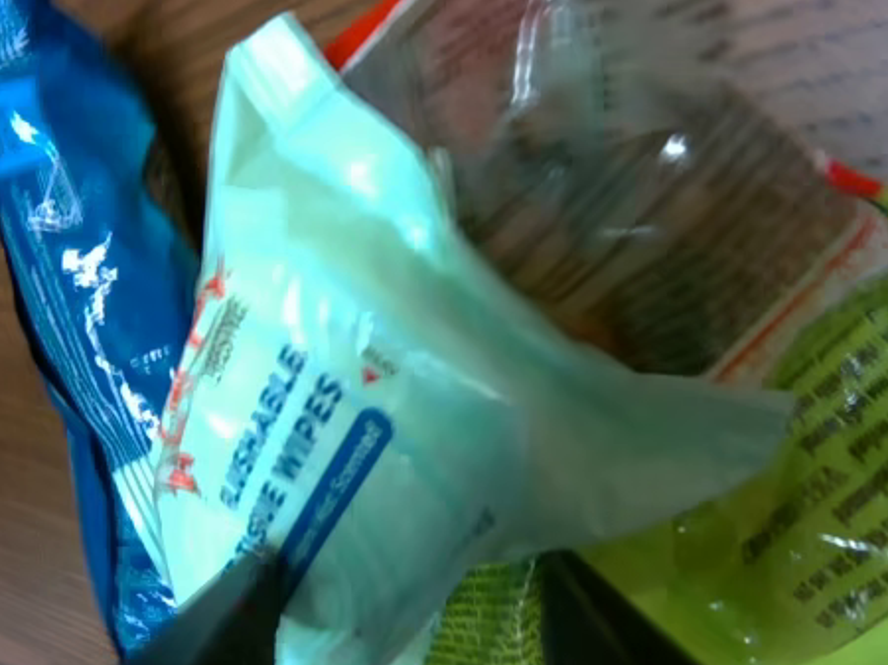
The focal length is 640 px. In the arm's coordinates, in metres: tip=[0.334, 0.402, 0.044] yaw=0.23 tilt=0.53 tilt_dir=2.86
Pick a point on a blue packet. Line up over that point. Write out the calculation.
Blue packet: pixel (74, 162)
Spot straight below the gripper: (407, 582)
Offset right in the image ~ -0.096 m
Offset up in the image ~ 0.067 m
Image right, in the arm's axes = (cos(yaw), sin(yaw)) = (cos(0.23), sin(0.23)) = (0.974, 0.228)
Image up, in the arm's axes = (-sin(yaw), cos(yaw)) = (-0.228, 0.974)
Move = offset right * image right + offset up * image up = -0.096 * (0.974, 0.228) + 0.067 * (-0.228, 0.974) = (-0.109, 0.043) m
Target = tip + move = (0.334, 0.402) + (-0.109, 0.043) = (0.225, 0.445) m
Length of the move = sqrt((-0.109)**2 + 0.043**2) = 0.117 m
Already lined up (within 0.02 m)? 0.117 >= 0.02, so no
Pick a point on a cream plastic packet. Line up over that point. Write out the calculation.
Cream plastic packet: pixel (407, 441)
Spot straight below the gripper: (407, 582)
Offset right in the image ~ 0.006 m
Offset up in the image ~ 0.026 m
Image right, in the arm's axes = (cos(yaw), sin(yaw)) = (cos(0.23), sin(0.23)) = (0.974, 0.228)
Image up, in the arm's axes = (-sin(yaw), cos(yaw)) = (-0.228, 0.974)
Move = offset right * image right + offset up * image up = 0.006 * (0.974, 0.228) + 0.026 * (-0.228, 0.974) = (0.000, 0.027) m
Target = tip + move = (0.334, 0.402) + (0.000, 0.027) = (0.334, 0.429) m
Length of the move = sqrt(0.000**2 + 0.027**2) = 0.027 m
Already lined up (within 0.02 m)? 0.027 >= 0.02, so no
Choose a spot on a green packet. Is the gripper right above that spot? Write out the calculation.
Green packet: pixel (845, 585)
Spot straight below the gripper: (407, 582)
Offset right in the image ~ 0.058 m
Offset up in the image ~ 0.001 m
Image right, in the arm's axes = (cos(yaw), sin(yaw)) = (cos(0.23), sin(0.23)) = (0.974, 0.228)
Image up, in the arm's axes = (-sin(yaw), cos(yaw)) = (-0.228, 0.974)
Move = offset right * image right + offset up * image up = 0.058 * (0.974, 0.228) + 0.001 * (-0.228, 0.974) = (0.056, 0.014) m
Target = tip + move = (0.334, 0.402) + (0.056, 0.014) = (0.390, 0.416) m
Length of the move = sqrt(0.056**2 + 0.014**2) = 0.058 m
Lined up (within 0.02 m)? 0.058 >= 0.02, so no
